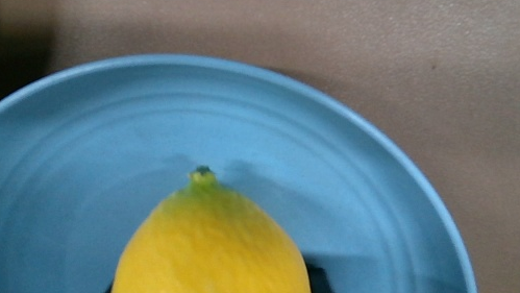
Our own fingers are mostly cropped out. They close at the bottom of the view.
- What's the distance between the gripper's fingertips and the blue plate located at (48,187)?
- 0.08 meters, roughly.
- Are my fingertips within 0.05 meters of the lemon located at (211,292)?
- No
